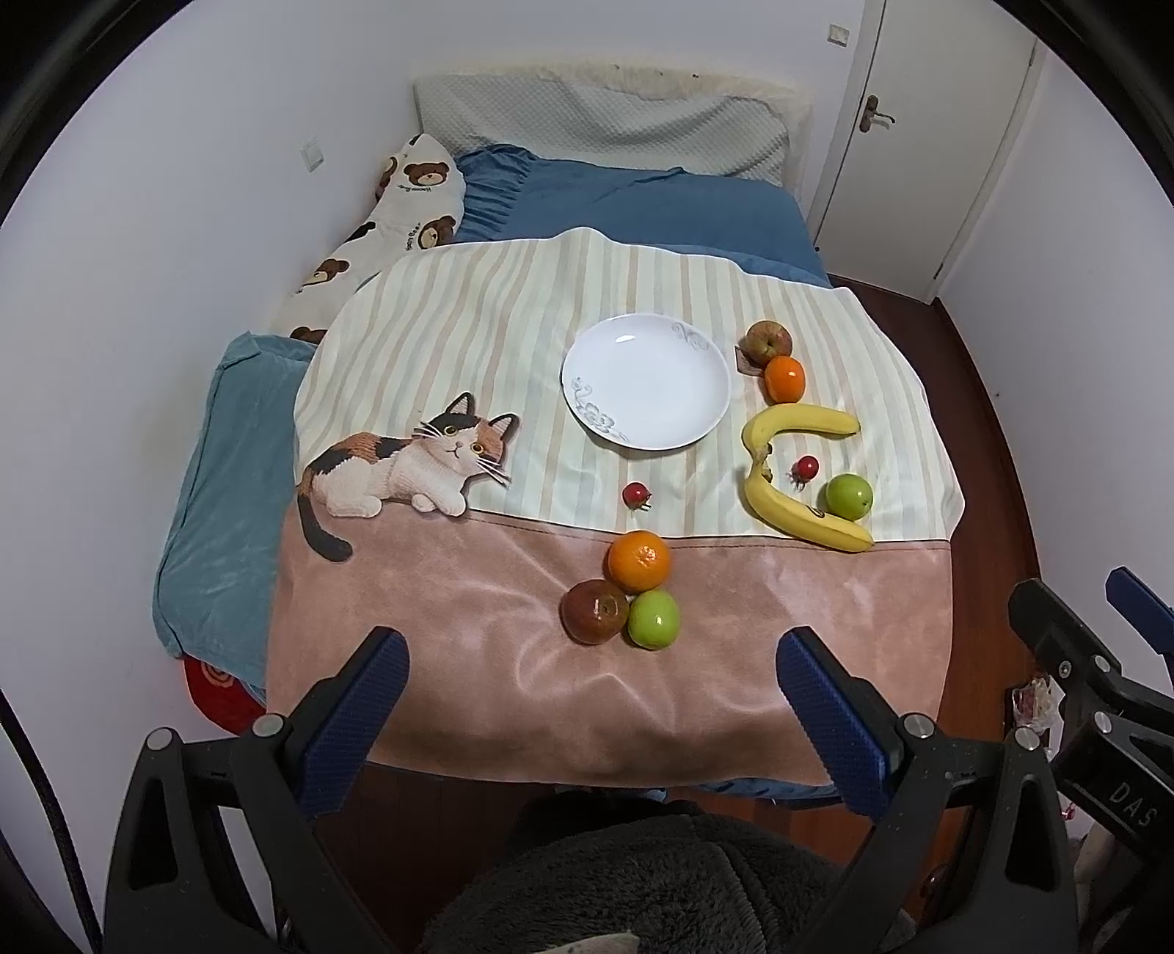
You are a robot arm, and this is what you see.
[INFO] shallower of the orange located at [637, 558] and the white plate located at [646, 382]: orange
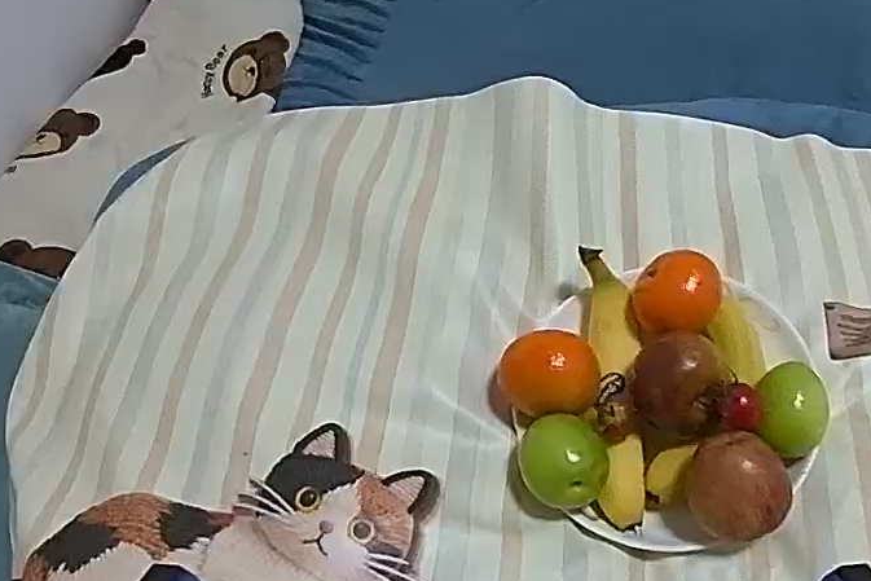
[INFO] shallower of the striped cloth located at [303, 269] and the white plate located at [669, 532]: white plate
